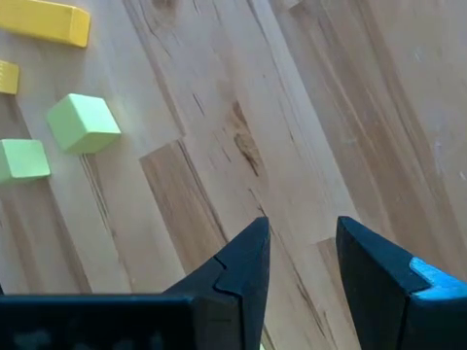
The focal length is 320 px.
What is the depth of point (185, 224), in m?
0.227
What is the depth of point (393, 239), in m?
0.193
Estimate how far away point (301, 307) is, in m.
0.212
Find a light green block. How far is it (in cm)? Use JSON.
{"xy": [81, 121], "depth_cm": 20.7}
